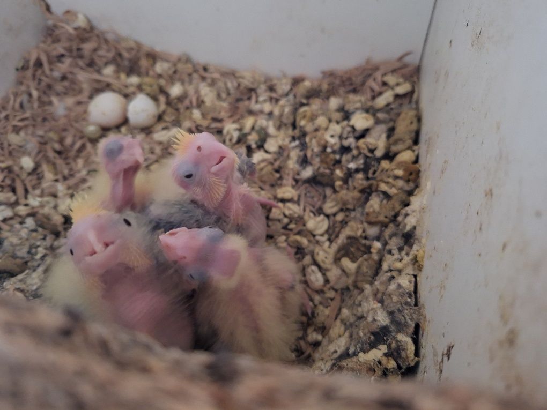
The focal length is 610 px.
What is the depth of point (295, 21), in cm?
37.3
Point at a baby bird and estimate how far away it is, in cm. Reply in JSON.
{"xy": [120, 275], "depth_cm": 27.5}
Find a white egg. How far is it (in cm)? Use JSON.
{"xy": [107, 110], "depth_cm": 38.0}
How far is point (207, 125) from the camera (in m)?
0.39
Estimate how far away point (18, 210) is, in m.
0.35
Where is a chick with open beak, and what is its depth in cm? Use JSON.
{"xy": [218, 183], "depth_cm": 29.6}
